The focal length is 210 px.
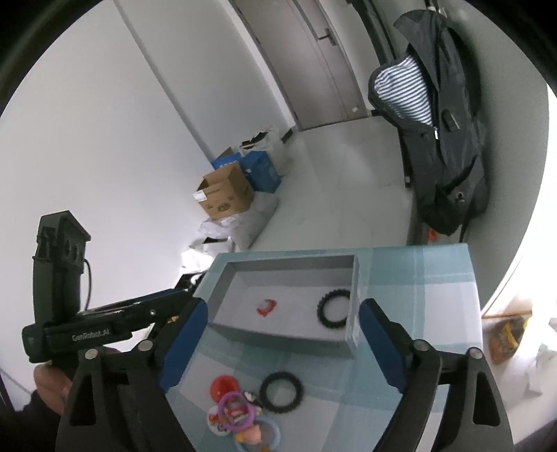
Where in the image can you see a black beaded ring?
(333, 309)

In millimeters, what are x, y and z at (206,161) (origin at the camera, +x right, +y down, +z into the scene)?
(-503, -513, 1244)

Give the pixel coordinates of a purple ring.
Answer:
(236, 412)

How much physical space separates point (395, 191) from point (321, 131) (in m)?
1.411

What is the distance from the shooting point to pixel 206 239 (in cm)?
122.4

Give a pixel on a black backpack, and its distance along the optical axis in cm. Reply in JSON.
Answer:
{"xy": [449, 150], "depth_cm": 26.6}

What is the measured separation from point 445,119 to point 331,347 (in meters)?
0.375

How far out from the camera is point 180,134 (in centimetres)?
105.1

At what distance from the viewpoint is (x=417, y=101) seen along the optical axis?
25.5cm

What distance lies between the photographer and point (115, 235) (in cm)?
76.9

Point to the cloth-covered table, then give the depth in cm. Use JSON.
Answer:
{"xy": [435, 296], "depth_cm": 19.5}

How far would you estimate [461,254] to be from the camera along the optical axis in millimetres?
207

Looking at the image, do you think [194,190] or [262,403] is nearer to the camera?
[262,403]

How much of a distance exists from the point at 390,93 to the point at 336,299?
1.105 ft

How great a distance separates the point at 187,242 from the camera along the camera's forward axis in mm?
1131

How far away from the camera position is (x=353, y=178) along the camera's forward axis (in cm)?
119.1

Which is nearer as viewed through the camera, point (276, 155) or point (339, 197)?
point (339, 197)

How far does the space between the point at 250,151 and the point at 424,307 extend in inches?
55.85

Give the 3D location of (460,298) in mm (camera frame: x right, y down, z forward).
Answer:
(197, 65, 175)

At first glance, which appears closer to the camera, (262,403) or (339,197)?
(262,403)

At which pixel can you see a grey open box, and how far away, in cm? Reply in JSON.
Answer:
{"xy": [347, 334], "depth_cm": 16.1}

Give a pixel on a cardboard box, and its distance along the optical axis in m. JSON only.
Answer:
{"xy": [224, 195], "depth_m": 1.080}

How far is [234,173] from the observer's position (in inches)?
42.44
